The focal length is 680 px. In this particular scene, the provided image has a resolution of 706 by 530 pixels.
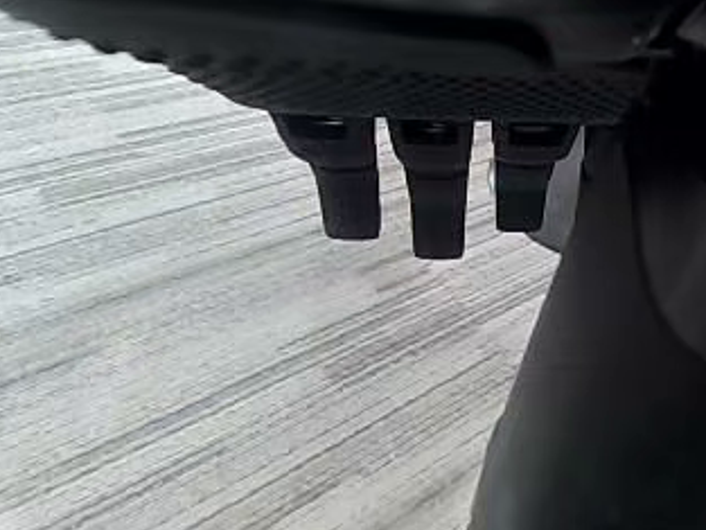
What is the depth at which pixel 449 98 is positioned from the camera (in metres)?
0.072

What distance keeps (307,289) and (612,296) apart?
0.646 m

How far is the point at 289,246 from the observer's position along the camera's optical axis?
746 millimetres

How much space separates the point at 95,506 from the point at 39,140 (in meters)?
0.417

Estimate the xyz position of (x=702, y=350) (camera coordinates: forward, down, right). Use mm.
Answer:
(56, 8, 30)

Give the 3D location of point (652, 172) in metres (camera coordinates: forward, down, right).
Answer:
(0.057, -0.008, 0.027)

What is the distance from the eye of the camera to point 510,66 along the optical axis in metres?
0.061

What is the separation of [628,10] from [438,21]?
0.053 ft

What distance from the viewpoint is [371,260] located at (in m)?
0.738

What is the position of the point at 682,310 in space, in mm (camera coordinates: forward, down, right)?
(56, 4, 29)

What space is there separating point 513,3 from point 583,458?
0.046 m

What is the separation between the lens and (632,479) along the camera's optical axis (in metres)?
0.065

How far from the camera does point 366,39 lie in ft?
0.203

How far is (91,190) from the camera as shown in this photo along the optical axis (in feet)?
2.556

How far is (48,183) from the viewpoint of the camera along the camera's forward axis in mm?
781

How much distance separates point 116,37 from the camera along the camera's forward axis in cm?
6.8
